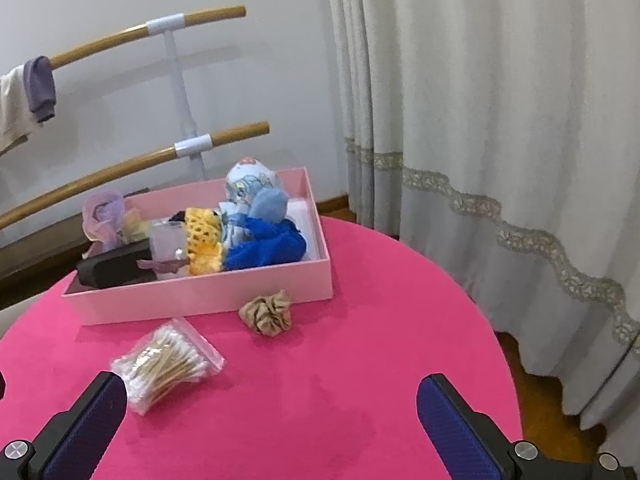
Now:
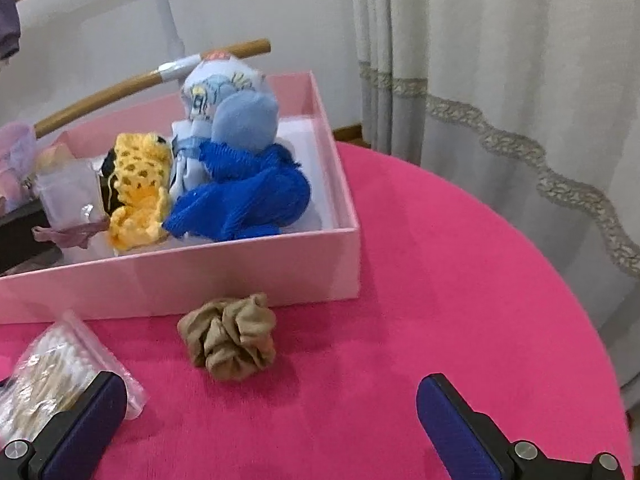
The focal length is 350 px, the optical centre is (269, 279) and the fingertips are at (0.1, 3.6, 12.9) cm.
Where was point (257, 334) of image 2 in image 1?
[284, 307]
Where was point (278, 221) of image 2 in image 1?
[289, 261]
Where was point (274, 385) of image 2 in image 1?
[291, 338]
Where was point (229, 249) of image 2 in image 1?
[264, 271]
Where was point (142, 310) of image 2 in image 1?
[214, 309]
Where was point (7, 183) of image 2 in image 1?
[106, 231]
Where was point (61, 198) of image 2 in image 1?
[163, 244]
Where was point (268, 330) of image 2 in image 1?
[289, 305]
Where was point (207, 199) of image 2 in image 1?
[250, 249]
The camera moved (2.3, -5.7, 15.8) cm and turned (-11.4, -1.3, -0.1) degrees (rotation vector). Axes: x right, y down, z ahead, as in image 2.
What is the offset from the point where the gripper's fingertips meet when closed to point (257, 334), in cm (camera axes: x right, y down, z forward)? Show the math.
Match in image 1: (284, 307)
Lens distortion: small
Corrected for the turn = (284, 307) rotated by (11.4, 1.3, 0.1) degrees = (292, 237)
Shift in y = 237 − 334 = -97 px
Pixels from centre = 237 − 279 = -42 px
Depth = (focal length × move down − pixels from centre × move ahead) / shift = (350 × (-5.7) − (-42) × 15.8) / (-97) = (-1995 − (-663.6)) / (-97) = -1331.4 / (-97) = 13.7 cm
Right of the camera = (x − centre x) × depth / focal length = (257 − 269) × 13.7 / 350 = -0.5 cm
Down from the camera = (y − centre y) × depth / focal length = (334 − 279) × 13.7 / 350 = 2.2 cm
Offset = (right, down, depth) − fingertips = (-0.5, 2.2, 13.7) − (0.1, 3.6, 12.9) = (-0.6, -1.4, 0.8) cm
Would the fingertips close on that exact spot? maybe
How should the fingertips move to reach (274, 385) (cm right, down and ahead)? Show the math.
Match in image 1: (291, 338)
Lens distortion: small
Corrected for the turn = (291, 338) rotated by (11.4, 1.3, 0.1) degrees = (299, 268)
Shift in y = 268 − 385 = -117 px
Pixels from centre = 268 − 279 = -11 px
Depth = (focal length × move down − pixels from centre × move ahead) / shift = (350 × (-5.7) − (-11) × 15.8) / (-117) = (-1995 − (-173.8)) / (-117) = -1821.2 / (-117) = 15.6 cm
Right of the camera ≈ 0.2 cm
Down from the camera ≈ 4.9 cm
Offset = (right, down, depth) − fingertips = (0.2, 4.9, 15.6) − (0.1, 3.6, 12.9) = (0.1, 1.3, 2.7) cm
Would the fingertips close on that exact spot? no
